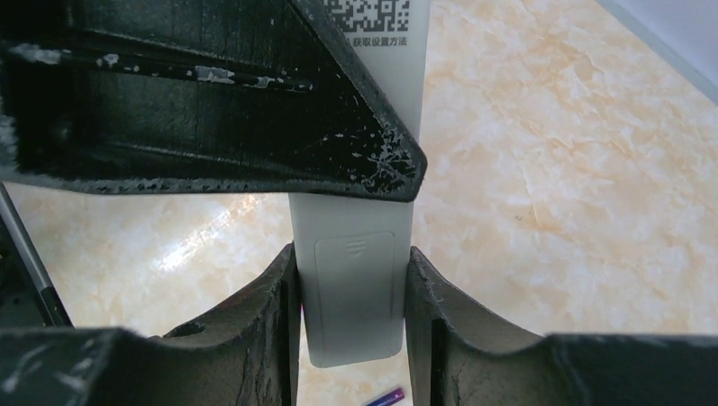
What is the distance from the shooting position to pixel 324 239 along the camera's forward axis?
11.1 cm

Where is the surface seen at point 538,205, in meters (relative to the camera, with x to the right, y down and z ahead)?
(0.190, 0.003, 0.407)

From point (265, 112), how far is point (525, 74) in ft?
1.469

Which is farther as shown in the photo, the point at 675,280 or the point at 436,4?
the point at 436,4

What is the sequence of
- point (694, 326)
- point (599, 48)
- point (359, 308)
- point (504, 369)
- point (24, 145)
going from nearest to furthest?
1. point (504, 369)
2. point (24, 145)
3. point (359, 308)
4. point (694, 326)
5. point (599, 48)

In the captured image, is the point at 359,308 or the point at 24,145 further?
the point at 359,308

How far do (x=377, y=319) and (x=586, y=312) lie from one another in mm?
335

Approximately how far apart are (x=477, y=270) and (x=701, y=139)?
0.956ft

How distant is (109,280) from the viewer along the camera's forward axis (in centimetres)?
41.6

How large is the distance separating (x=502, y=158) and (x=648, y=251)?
0.568 ft

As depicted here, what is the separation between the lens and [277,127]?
82 millimetres

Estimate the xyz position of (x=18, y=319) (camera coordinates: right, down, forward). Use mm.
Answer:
(-348, 119, 403)

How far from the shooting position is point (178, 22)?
2.76 inches

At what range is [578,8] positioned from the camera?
469mm

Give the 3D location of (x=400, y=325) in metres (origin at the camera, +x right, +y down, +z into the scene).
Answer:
(0.015, 0.043, 0.135)

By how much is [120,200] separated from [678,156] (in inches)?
24.37

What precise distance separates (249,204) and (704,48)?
54.5cm

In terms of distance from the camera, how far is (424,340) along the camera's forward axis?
9.1cm

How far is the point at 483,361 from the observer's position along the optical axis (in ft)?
0.159

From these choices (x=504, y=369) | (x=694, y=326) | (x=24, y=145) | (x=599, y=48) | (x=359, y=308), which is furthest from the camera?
(x=599, y=48)

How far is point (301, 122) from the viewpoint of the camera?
8.2cm

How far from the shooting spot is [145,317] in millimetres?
404
